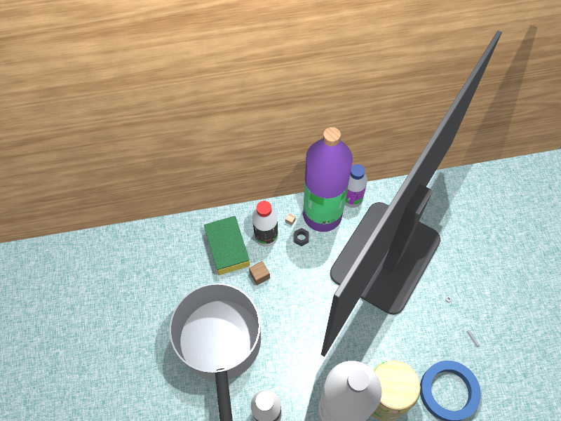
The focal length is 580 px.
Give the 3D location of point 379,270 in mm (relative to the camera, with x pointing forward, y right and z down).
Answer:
(1214, 209, 126)

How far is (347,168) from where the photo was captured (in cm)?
106.3

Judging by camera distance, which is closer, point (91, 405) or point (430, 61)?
point (91, 405)

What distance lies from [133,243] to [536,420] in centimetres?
88.4

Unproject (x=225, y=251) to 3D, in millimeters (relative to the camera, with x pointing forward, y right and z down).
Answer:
(1209, -116, 86)

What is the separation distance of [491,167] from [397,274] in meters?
0.363

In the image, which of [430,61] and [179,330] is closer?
[179,330]

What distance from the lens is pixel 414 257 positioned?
1.226 metres

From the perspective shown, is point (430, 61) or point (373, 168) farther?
point (373, 168)

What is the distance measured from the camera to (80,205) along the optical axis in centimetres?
163.0

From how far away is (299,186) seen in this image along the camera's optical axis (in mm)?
1765

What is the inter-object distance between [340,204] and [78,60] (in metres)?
0.598

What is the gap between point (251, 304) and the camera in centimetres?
111.5

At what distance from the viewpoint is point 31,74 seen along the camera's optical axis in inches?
45.46

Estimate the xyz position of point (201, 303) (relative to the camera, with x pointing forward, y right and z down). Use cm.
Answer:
(117.7, -16.1, 19.0)

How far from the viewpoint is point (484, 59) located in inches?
36.90

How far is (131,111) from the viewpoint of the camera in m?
1.313

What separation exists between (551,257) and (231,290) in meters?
0.686

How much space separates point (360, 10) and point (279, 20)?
0.550 feet

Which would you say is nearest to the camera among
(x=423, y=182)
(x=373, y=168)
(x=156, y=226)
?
(x=423, y=182)

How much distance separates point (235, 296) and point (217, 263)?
0.088 metres

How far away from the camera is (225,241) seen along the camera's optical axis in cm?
122.0

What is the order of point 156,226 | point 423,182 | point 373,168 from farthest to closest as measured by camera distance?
point 373,168
point 156,226
point 423,182
